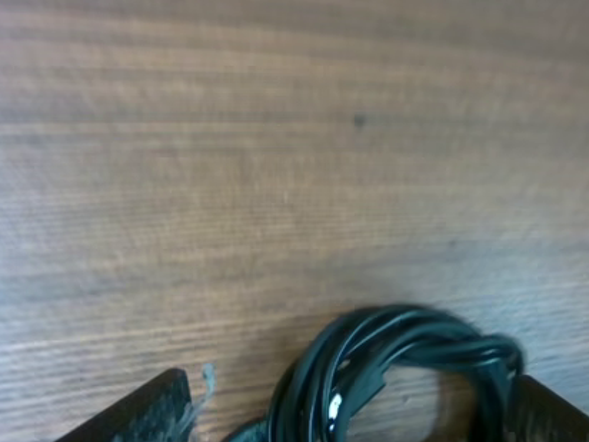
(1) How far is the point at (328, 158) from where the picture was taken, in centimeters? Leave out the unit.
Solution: 18.6
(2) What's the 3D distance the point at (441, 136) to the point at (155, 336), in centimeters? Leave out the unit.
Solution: 14.0
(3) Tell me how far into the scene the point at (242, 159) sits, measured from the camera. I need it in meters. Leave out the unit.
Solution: 0.178
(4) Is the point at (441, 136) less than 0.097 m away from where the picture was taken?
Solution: No.
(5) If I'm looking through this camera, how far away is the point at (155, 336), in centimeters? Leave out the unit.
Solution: 15.9
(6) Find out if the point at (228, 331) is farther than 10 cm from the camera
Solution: Yes.
